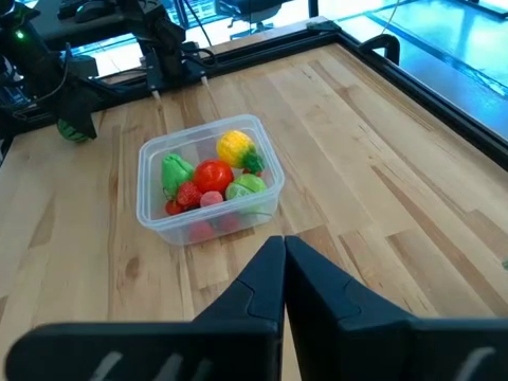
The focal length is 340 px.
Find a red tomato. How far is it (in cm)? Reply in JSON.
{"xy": [213, 175], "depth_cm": 43.1}
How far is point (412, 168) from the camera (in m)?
0.446
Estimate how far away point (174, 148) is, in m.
0.482
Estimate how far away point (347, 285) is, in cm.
7.1
